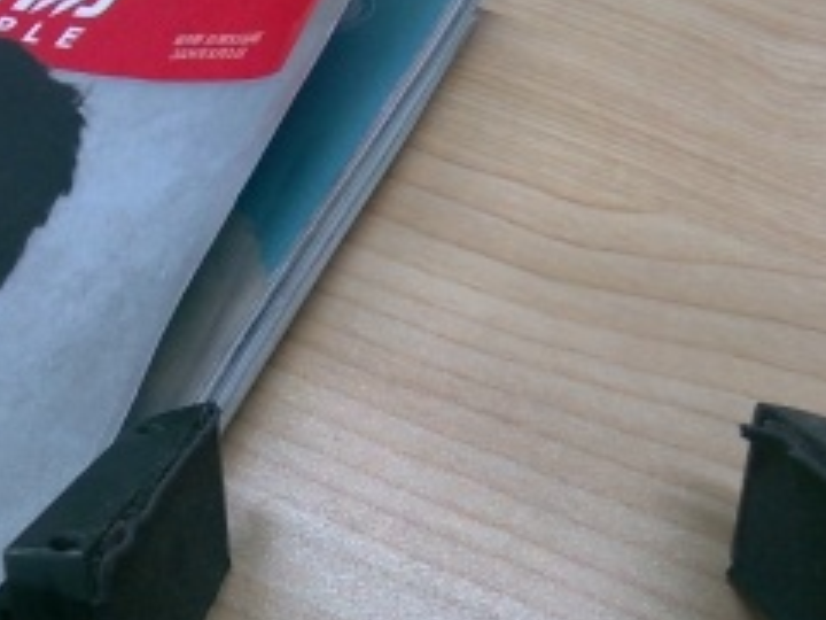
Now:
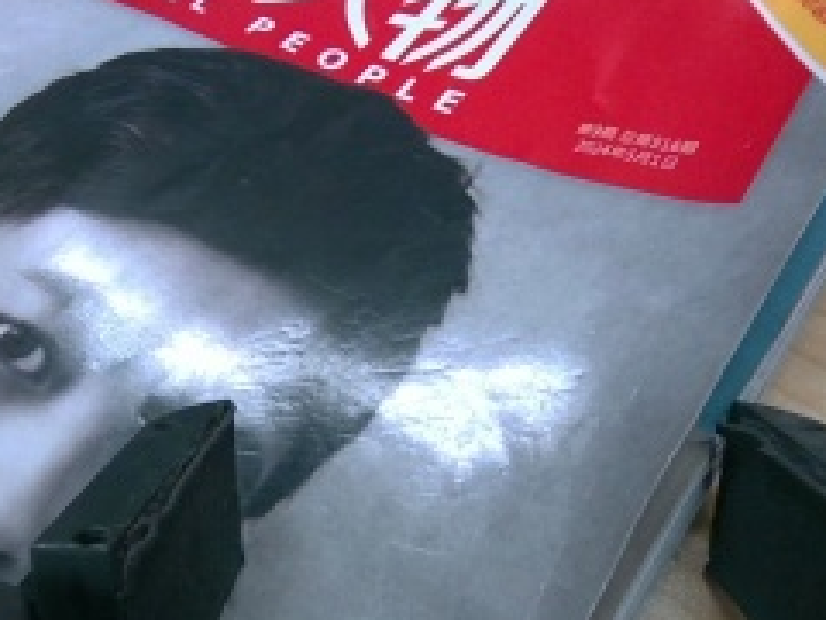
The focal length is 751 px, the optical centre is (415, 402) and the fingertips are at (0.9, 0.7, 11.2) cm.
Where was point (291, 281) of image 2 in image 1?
out of view
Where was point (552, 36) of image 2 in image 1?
out of view
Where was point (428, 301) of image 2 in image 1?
[36, 206]
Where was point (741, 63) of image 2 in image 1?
out of view
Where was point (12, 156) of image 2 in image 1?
out of view
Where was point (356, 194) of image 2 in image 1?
out of view
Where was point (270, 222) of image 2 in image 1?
out of view
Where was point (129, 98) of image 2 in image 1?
out of view
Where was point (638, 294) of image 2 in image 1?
[205, 163]
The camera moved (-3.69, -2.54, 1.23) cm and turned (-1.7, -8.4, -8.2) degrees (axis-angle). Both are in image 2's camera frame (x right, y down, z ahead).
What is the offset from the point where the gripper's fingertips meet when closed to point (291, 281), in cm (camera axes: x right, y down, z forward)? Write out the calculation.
In image 1: out of view, so can't triangulate
Estimated depth ≈ 10.9 cm
Right of the camera = (x − centre x) × depth / focal length = (291 − 415) × 10.9 / 751 = -1.8 cm
Down from the camera = (y − centre y) × depth / focal length = (281 − 402) × 10.9 / 751 = -1.8 cm
From the fingertips = (right, down, depth) − fingertips = (-1.8, -1.8, 10.9) − (0.9, 0.7, 11.2) = (-2.7, -2.5, -0.3) cm
Between the fingers? no
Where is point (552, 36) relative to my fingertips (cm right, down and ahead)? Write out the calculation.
In image 1: out of view, so can't triangulate
Estimated depth ≈ 14.2 cm
Right of the camera = (x − centre x) × depth / focal length = (552 − 415) × 14.2 / 751 = 2.6 cm
Down from the camera = (y − centre y) × depth / focal length = (36 − 402) × 14.2 / 751 = -6.9 cm
From the fingertips = (right, down, depth) − fingertips = (2.6, -6.9, 14.2) − (0.9, 0.7, 11.2) = (1.7, -7.6, 3.0) cm
Between the fingers? no
